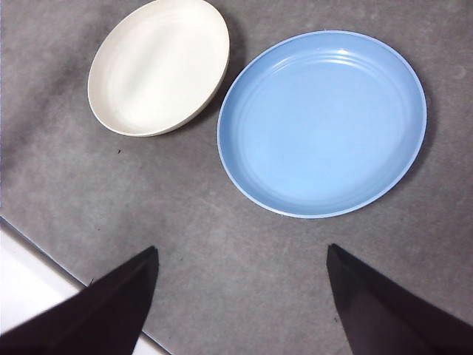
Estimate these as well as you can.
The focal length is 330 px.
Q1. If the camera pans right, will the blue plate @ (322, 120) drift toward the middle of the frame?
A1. Yes

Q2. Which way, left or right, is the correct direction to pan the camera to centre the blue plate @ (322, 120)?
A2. Right

